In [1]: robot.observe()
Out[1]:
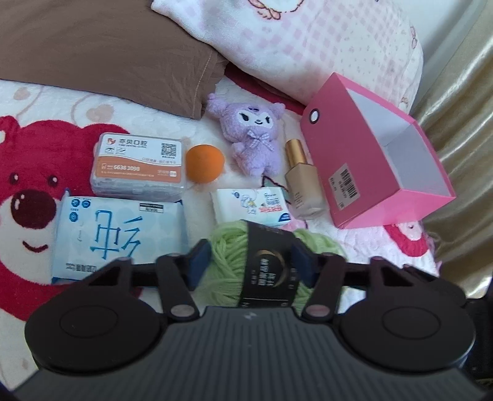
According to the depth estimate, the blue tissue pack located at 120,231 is 0.161 m from the camera.
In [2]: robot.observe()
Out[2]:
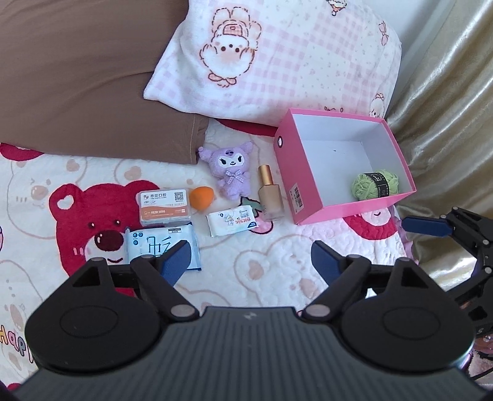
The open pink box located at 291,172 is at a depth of 0.436 m.
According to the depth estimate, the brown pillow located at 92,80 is 0.304 m from the camera.
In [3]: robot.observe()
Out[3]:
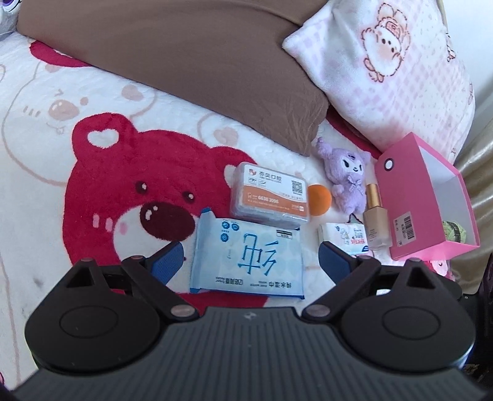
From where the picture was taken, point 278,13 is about 0.242 m away.
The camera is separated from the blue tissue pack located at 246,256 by 0.214 m.
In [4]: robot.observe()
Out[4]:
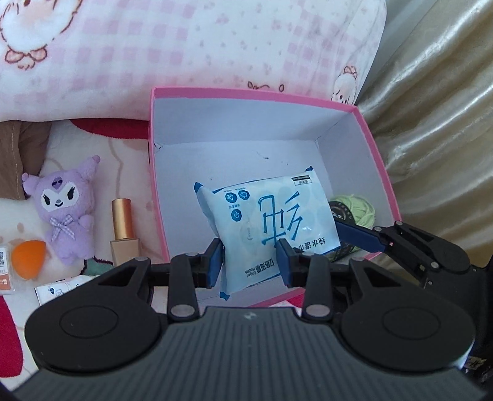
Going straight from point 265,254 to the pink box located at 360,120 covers 0.263 m.
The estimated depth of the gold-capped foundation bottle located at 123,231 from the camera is 0.215 m.
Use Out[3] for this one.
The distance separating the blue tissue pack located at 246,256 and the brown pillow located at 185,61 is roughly 0.239 m.
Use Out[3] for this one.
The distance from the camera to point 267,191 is 0.246 m.
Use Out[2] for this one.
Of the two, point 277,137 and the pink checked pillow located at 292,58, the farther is point 277,137.
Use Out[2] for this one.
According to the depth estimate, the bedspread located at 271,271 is 0.388 m from the camera.
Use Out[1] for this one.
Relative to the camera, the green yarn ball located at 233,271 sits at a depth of 0.147 m.
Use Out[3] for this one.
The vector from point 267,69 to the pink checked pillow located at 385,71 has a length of 0.186 m.
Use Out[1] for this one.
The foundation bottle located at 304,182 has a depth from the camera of 0.274 m.
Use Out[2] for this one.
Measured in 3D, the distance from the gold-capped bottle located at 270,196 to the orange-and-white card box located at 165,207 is 0.191 m.
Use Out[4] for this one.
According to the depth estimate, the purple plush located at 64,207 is 0.179 m from the camera.
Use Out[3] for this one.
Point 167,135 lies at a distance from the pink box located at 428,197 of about 0.379 m.
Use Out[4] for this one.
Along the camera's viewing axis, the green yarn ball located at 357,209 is 0.281 m out.
